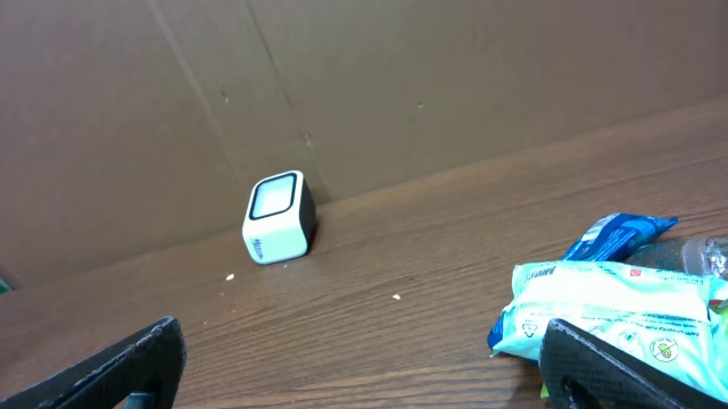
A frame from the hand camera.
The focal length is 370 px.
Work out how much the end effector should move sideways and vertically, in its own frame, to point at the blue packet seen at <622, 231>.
right: 21.5 centimeters, down: 7.6 centimeters
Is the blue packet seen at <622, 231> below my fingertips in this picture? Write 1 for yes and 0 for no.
0
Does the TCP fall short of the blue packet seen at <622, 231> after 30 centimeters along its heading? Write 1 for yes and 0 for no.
0
